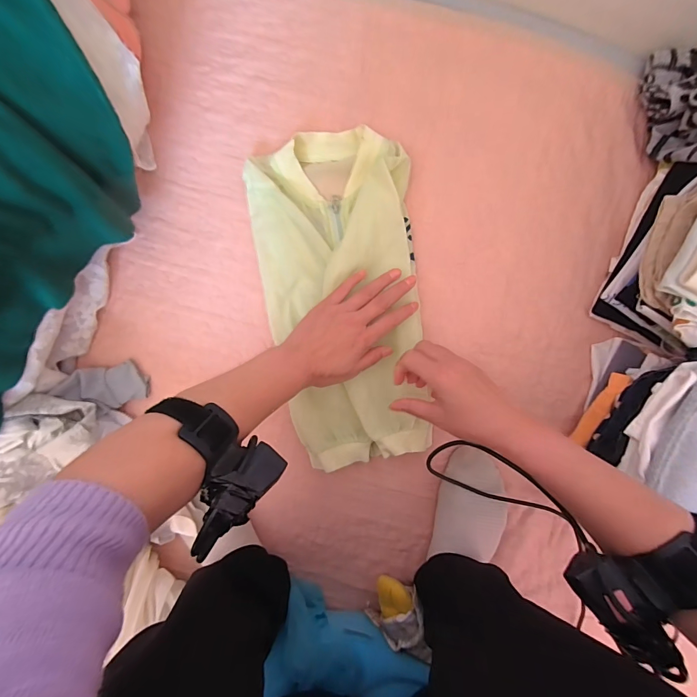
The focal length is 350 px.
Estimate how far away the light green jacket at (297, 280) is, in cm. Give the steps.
Endpoints: (318, 131), (368, 461)
Physical span ≈ 40.5 cm
Apparent span = √((368 - 318)² + (461 - 131)²) = 334 px
Depth = focal length · physical span / apparent span = 350 · 40.5 / 334 = 42.4 cm
